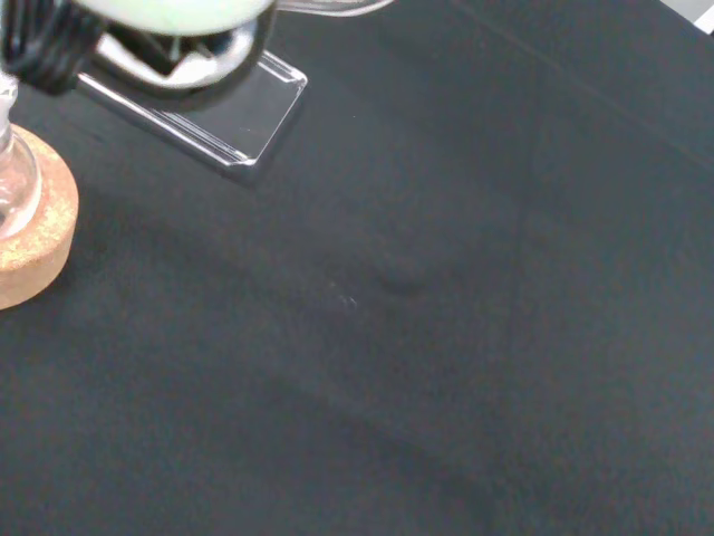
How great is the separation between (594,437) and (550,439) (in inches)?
1.30

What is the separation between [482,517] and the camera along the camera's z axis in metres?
0.321

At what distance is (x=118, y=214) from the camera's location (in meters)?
0.321

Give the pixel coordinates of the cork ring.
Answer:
[25,239]

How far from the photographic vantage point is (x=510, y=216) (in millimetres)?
463

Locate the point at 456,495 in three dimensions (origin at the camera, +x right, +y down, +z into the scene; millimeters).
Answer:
(45, 106, 321)

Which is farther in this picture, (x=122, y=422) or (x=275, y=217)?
(x=275, y=217)

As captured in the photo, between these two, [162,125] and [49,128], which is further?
[162,125]

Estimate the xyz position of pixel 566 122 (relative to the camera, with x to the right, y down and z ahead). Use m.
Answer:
(0.172, -0.123, 0.572)

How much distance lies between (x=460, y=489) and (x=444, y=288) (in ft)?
0.384

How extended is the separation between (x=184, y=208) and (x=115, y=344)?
3.32 inches

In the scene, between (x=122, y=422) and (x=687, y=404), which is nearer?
(x=122, y=422)

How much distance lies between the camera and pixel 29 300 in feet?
0.917

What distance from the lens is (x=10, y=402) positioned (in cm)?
25.5

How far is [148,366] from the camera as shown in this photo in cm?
28.7

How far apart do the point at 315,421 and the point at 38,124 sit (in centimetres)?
19.3

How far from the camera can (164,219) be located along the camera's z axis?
331 millimetres

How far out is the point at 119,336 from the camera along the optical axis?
28.9 centimetres
